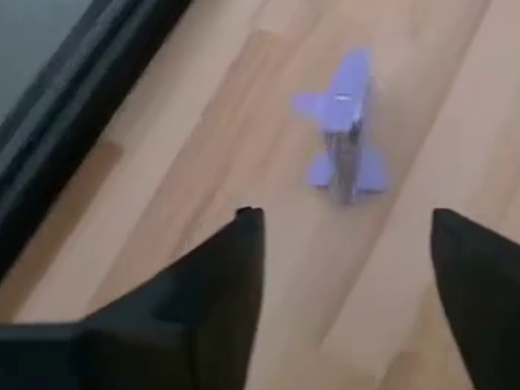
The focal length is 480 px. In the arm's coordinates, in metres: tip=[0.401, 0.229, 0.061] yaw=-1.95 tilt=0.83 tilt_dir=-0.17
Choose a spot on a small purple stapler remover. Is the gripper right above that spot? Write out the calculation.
Small purple stapler remover: at (349, 167)
Where the gripper would land: (380, 285)
Error right in the picture: about -0.008 m
Error up in the picture: about 0.041 m
Picture right, in the arm's axes = (cos(yaw), sin(yaw)) = (cos(-1.95), sin(-1.95)) = (-0.370, -0.929)
Picture up, in the arm's axes = (-sin(yaw), cos(yaw)) = (0.929, -0.370)
Move = error right * picture right + error up * picture up = -0.008 * (-0.370, -0.929) + 0.041 * (0.929, -0.370) = (0.041, -0.008) m
Goal = tip + move = (0.401, 0.229) + (0.041, -0.008) = (0.442, 0.221) m
Distance to move = sqrt(0.041^2 + (-0.008)^2) = 0.042 m
Lined up (within 0.02 m)? 0.042 >= 0.02, so no
